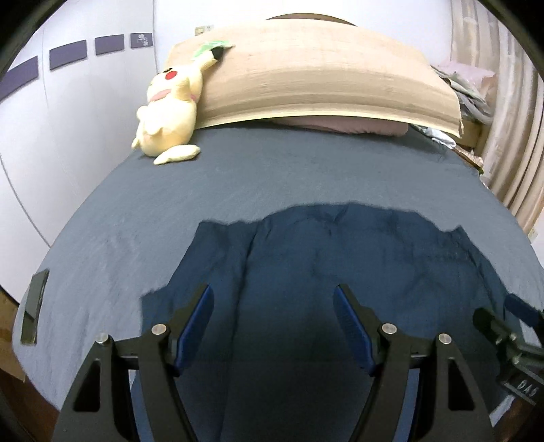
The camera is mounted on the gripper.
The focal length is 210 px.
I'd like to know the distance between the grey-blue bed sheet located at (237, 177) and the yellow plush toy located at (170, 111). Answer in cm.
Best guess: 27.2 centimetres.
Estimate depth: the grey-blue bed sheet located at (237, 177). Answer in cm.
About 40.5 centimetres from the camera.
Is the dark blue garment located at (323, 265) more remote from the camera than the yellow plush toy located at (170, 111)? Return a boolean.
False
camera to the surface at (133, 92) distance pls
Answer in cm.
About 107.5 centimetres.
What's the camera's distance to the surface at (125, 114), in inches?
That's 43.2 inches.
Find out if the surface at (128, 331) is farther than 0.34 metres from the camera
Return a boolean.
False
